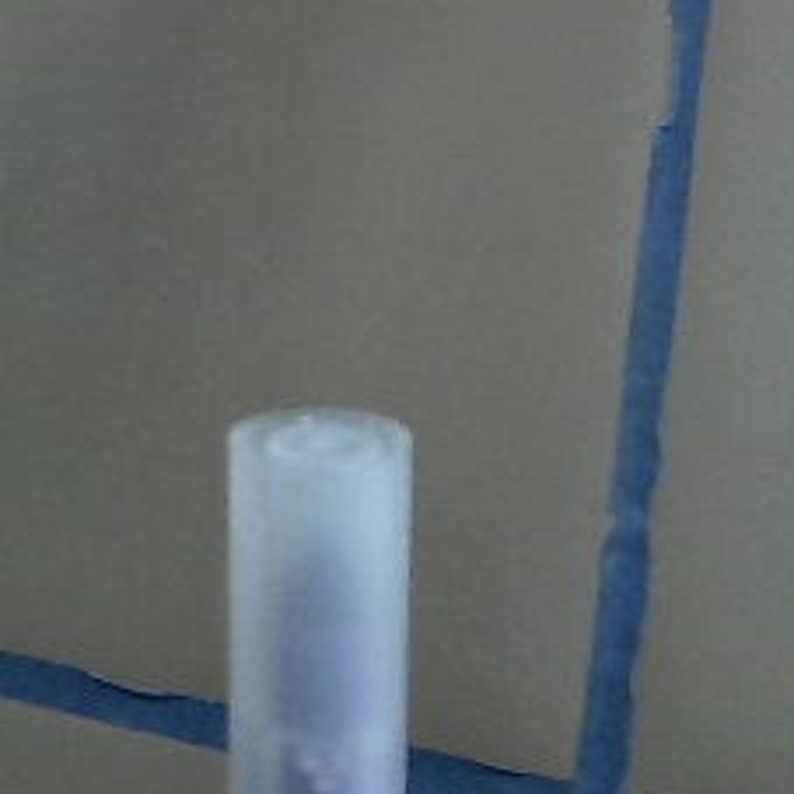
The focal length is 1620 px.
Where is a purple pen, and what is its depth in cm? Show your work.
Pixel: (320, 473)
Edges: (232, 708), (403, 708)
Span in pixels = 403 - 232 = 171 px
Actual span ~ 1.4 cm
Depth = focal length * actual span / span in pixels = 1620 * 1.4 / 171 = 13.3 cm
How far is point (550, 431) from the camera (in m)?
0.363
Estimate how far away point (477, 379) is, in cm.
37.4
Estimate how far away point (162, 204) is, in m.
0.420
